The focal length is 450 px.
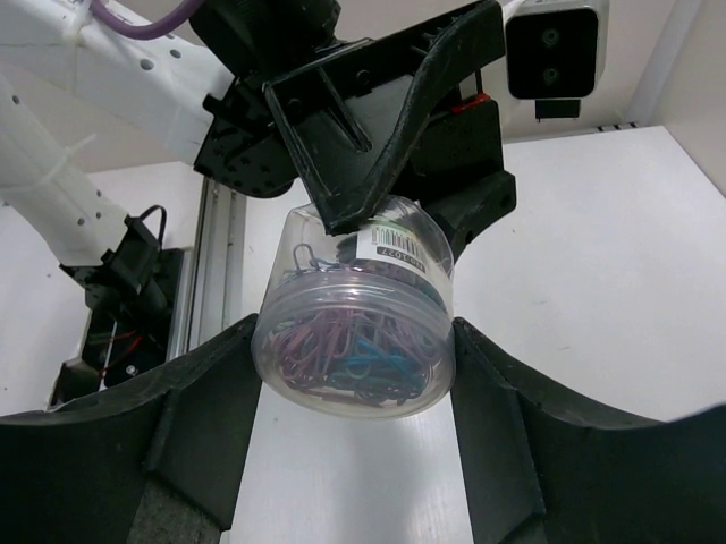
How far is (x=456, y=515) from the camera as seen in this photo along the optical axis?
0.42m

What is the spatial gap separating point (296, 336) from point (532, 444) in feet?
0.22

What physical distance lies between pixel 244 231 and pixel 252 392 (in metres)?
0.55

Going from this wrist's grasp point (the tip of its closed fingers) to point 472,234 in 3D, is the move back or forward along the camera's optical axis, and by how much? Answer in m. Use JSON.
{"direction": "forward", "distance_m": 0.073}

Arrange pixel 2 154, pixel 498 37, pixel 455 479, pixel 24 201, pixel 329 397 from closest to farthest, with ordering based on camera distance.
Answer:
pixel 329 397 < pixel 498 37 < pixel 2 154 < pixel 24 201 < pixel 455 479

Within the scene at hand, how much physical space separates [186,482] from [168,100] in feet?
0.83

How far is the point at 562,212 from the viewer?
2.085ft

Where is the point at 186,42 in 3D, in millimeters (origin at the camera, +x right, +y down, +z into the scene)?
(-119, -144, 281)

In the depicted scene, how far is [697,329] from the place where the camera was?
0.52 m

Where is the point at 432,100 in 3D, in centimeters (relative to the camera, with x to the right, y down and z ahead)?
(2.2, -6.3, 16.6)

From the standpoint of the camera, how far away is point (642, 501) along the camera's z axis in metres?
0.05

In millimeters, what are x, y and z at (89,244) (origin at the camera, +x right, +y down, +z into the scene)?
(-266, -23, 414)

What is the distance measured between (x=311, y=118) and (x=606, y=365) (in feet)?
1.52

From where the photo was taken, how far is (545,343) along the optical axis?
1.691ft

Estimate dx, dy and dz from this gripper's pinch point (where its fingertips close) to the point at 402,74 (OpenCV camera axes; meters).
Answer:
(0.018, -0.099, 0.034)

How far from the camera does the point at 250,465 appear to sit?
0.45 meters

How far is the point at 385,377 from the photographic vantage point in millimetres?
123

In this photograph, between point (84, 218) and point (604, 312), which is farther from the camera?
point (604, 312)

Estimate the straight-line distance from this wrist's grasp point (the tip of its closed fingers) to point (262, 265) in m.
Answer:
0.48

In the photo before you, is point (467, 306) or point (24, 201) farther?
point (467, 306)

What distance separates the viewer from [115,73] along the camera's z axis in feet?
0.87

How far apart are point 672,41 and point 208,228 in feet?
2.49

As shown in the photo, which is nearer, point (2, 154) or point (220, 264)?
point (2, 154)

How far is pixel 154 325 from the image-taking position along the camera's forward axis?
0.54 m

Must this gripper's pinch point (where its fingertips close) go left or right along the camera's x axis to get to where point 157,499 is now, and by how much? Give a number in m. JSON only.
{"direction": "left", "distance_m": 0.031}

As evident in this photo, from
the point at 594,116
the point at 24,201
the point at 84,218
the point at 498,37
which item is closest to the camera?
the point at 498,37

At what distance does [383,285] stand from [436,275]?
0.02m
